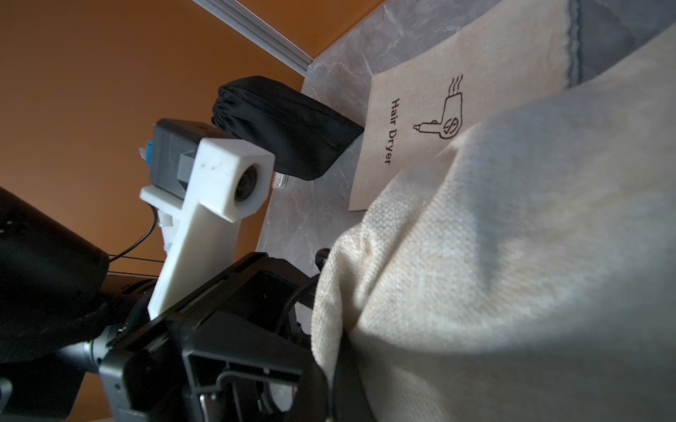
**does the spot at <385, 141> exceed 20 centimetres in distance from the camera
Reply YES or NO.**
YES

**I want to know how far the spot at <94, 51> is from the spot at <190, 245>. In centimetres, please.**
They're about 66.6 centimetres apart.

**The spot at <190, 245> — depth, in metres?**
Roughly 0.110 metres.

